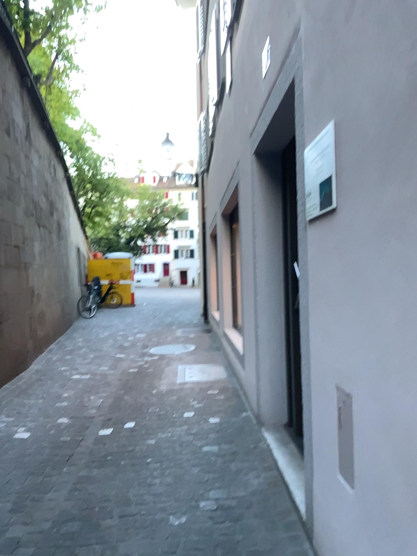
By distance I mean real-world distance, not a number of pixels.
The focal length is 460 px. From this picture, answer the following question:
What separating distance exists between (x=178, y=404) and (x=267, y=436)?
47.8 inches

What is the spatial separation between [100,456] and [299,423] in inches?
55.8

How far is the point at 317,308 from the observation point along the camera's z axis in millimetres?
1799

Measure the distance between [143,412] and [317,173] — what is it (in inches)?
122

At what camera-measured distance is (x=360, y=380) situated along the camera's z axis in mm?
1354

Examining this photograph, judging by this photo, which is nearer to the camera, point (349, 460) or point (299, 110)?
point (349, 460)

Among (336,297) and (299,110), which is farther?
(299,110)

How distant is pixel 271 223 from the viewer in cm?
350

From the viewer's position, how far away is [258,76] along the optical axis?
2951mm

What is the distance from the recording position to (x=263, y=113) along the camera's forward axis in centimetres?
261

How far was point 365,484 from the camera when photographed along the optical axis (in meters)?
1.33

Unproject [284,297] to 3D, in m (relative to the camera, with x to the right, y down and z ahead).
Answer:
(0.56, 0.19, 3.41)

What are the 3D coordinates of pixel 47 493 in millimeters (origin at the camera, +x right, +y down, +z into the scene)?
(-946, 1309, 2752)

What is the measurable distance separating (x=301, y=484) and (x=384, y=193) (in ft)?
5.01

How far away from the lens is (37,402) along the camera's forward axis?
15.1 ft

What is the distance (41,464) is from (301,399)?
2.05m

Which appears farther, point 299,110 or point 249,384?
point 249,384

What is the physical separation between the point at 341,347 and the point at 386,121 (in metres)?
0.73

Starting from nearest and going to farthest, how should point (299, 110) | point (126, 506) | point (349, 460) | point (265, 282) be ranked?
point (349, 460)
point (299, 110)
point (126, 506)
point (265, 282)

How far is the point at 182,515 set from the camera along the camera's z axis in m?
2.42

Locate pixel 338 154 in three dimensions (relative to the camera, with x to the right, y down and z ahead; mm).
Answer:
(425, -381, 1506)

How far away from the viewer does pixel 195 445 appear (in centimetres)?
335

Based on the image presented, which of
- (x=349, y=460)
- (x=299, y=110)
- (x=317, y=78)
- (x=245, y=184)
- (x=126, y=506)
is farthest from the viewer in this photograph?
(x=245, y=184)
